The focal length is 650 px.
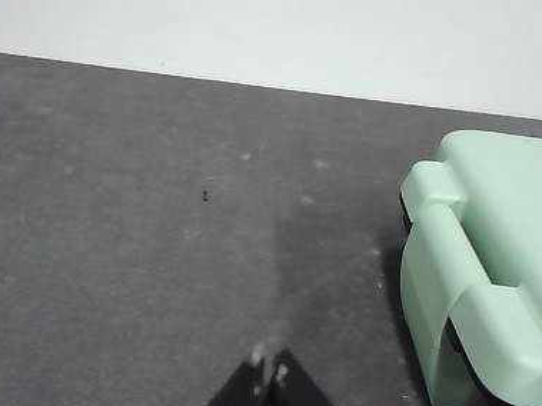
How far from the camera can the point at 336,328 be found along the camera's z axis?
0.35 meters

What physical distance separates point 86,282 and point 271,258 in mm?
112

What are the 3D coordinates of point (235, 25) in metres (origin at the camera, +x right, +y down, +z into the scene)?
(-0.037, -0.186, 0.685)

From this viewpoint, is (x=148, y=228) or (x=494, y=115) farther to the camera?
(x=494, y=115)

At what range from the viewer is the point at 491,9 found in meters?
0.69

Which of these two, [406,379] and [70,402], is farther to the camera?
[406,379]

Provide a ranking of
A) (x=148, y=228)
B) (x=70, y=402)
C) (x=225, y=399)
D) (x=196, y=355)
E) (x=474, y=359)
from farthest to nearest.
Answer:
1. (x=148, y=228)
2. (x=196, y=355)
3. (x=70, y=402)
4. (x=474, y=359)
5. (x=225, y=399)

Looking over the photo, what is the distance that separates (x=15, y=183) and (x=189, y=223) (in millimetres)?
126

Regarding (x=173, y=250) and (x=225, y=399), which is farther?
(x=173, y=250)

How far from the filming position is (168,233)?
0.41m

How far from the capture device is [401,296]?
0.38 meters

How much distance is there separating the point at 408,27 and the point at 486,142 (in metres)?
0.35

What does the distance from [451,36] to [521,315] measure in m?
0.52

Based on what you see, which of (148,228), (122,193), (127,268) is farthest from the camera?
(122,193)

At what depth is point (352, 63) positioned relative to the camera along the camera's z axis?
2.330 feet

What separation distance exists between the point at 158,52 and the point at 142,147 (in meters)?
0.21

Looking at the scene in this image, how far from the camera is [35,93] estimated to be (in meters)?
0.61

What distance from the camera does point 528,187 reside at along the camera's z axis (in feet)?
1.09

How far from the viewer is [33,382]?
0.29m

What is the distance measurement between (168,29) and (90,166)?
0.832 feet

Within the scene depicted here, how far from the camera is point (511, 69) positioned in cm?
72.1

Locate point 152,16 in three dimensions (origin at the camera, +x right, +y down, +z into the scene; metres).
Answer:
(-0.123, -0.193, 0.678)

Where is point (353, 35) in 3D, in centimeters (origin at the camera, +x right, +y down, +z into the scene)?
(8.8, -17.9, 69.6)
